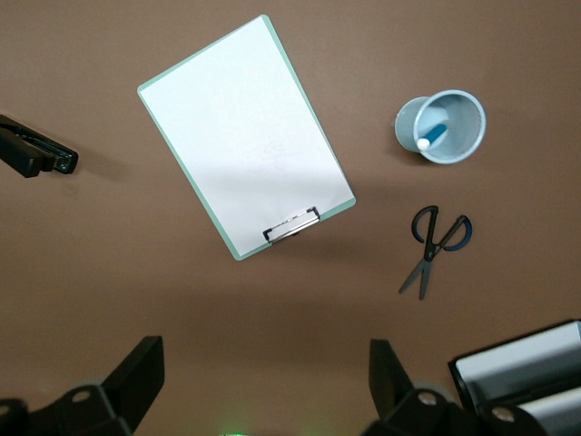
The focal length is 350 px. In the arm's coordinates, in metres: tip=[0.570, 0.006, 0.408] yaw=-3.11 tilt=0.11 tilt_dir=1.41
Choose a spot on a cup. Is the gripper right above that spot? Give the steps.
Cup: at (470, 136)
Spot straight below the gripper: (288, 198)
Error right in the image ≈ 0.242 m
Error up in the image ≈ 0.093 m
Image right, in the arm's axes = (cos(yaw), sin(yaw)) = (cos(-3.11), sin(-3.11)) = (-1.000, -0.032)
Image up, in the arm's axes = (-sin(yaw), cos(yaw)) = (0.032, -1.000)
Move = error right × image right + error up × image up = 0.242 × (-1.000, -0.032) + 0.093 × (0.032, -1.000) = (-0.239, -0.101) m
New position = tip + move = (0.570, 0.006) + (-0.239, -0.101) = (0.331, -0.095) m
Length of the move = √((-0.239)² + (-0.101)²) = 0.259 m
Lined up (within 0.02 m)? 0.259 ≥ 0.02, so no
